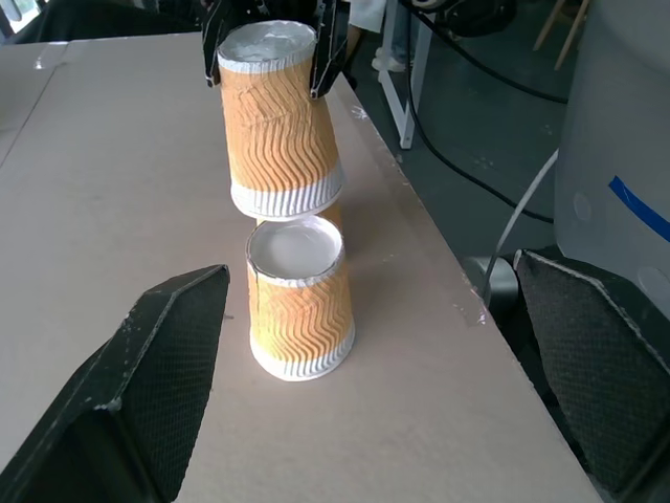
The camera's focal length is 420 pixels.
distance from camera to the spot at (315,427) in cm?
about 23.4 cm

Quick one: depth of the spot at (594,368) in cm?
about 7.3 cm

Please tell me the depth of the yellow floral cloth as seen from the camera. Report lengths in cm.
There isn't a yellow floral cloth in this view.

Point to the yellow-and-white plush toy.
The camera can't see the yellow-and-white plush toy from here.

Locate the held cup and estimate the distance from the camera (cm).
(281,116), 19.9 cm

